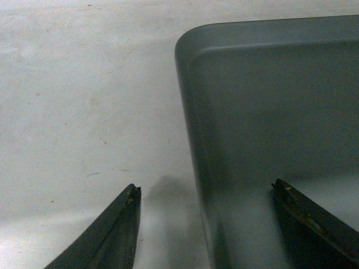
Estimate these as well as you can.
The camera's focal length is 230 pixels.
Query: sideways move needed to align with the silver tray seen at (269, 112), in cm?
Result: 4.3 cm right
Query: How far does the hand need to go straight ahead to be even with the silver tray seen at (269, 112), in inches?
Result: 2.0 in
